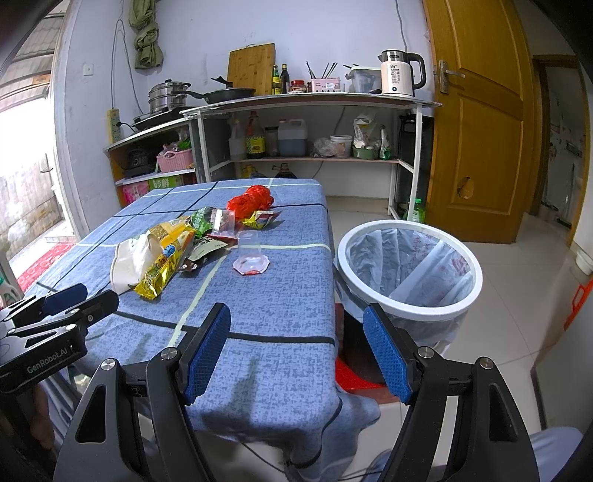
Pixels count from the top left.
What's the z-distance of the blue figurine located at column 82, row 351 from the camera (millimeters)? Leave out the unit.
not in this picture
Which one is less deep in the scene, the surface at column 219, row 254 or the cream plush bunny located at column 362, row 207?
not in the image
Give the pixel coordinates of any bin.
column 407, row 226
